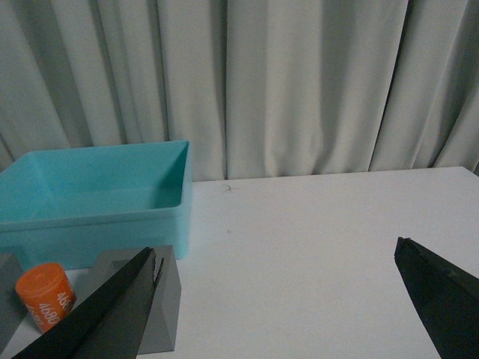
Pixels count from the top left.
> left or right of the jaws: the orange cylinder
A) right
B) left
B
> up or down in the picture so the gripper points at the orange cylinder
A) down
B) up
A
